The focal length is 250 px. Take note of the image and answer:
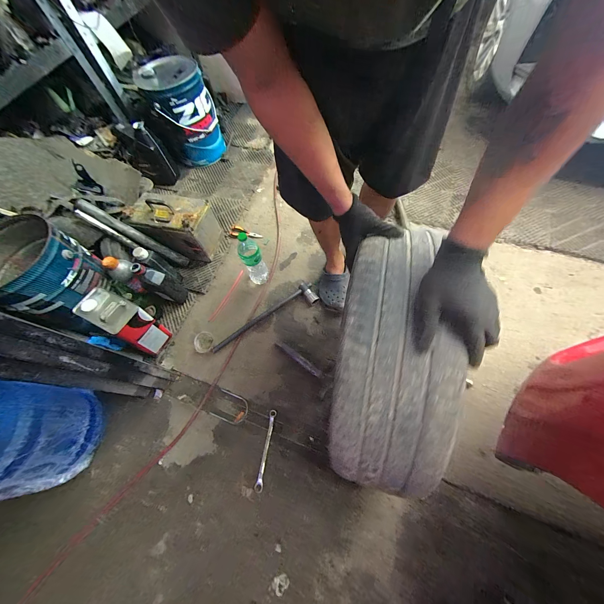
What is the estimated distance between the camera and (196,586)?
2.137 feet

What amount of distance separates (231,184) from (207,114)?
0.30 m

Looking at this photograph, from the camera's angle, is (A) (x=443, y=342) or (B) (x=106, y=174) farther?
(B) (x=106, y=174)

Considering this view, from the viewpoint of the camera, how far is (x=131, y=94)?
1.08 meters

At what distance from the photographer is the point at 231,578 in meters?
0.66

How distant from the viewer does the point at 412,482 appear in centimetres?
38.6

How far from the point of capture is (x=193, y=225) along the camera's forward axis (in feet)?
3.04

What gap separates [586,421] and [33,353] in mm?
993

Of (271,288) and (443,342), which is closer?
(443,342)

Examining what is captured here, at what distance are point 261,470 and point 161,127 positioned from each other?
57.70 inches

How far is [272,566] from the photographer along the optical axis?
66.6 centimetres

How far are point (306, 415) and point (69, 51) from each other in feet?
4.97

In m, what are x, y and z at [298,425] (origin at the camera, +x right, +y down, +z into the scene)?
(-0.011, 0.395, 0.813)

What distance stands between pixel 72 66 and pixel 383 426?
5.123 ft

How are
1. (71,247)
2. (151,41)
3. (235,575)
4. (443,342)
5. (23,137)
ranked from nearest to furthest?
(443,342)
(235,575)
(71,247)
(23,137)
(151,41)

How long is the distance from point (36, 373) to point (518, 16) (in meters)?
1.87

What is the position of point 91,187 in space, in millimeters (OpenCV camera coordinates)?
(-761, -415, 920)

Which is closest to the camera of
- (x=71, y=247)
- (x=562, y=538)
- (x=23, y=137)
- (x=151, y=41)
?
(x=562, y=538)

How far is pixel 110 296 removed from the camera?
74.7 centimetres

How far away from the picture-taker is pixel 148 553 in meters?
0.68

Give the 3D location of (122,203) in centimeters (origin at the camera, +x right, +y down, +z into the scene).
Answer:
(-69.9, -38.4, 98.9)

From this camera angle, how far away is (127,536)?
2.270 feet

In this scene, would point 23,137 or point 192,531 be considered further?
point 23,137
